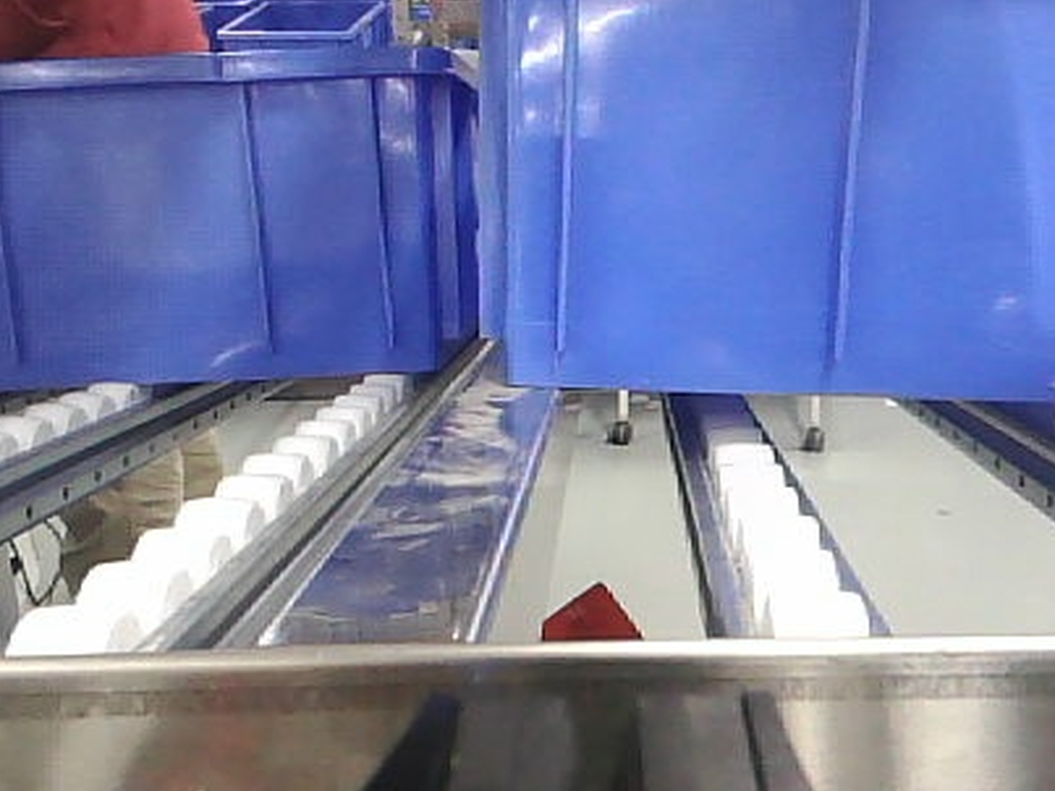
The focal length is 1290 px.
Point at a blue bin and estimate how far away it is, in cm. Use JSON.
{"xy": [192, 218], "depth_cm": 70.7}
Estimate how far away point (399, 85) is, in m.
0.694
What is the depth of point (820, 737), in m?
0.218
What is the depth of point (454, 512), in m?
0.393
